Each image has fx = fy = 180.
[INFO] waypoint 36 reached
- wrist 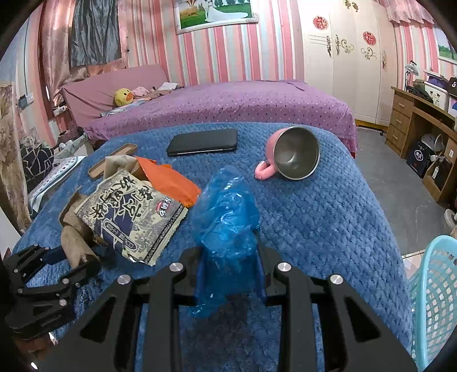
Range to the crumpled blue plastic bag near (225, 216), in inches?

4.0 inches.

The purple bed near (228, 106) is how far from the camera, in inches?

35.8 inches.

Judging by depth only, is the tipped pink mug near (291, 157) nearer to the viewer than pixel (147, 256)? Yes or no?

No.

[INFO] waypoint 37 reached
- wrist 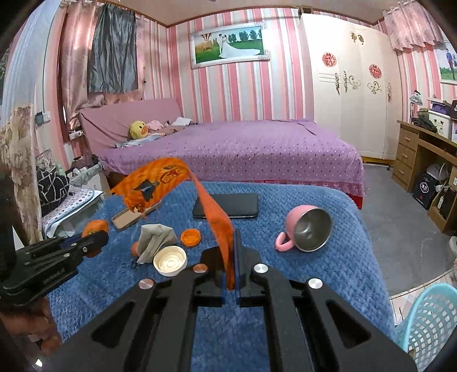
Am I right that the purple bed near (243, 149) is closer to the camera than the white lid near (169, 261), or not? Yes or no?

No.

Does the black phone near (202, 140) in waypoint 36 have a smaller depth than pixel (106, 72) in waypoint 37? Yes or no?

Yes.

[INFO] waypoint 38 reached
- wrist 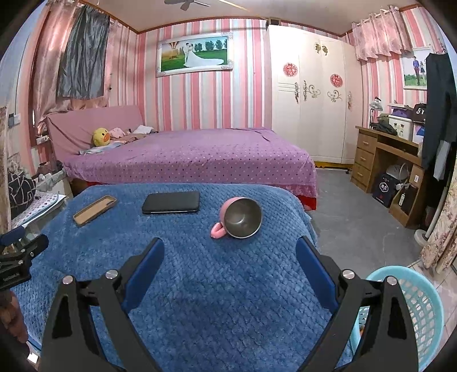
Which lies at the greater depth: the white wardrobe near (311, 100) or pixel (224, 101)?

Pixel (224, 101).

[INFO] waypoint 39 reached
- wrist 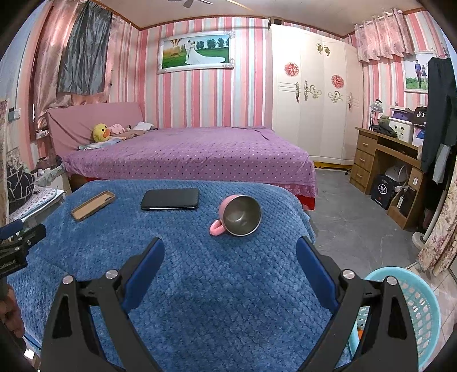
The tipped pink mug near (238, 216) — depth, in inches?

14.1 inches.

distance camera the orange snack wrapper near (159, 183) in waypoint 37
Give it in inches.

5.3 inches.

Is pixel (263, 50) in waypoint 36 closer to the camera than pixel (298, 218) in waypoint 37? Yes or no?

No.

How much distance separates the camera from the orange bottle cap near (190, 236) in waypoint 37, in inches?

13.3 inches.

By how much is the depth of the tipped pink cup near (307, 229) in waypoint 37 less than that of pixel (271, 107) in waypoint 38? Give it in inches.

73.5 inches.

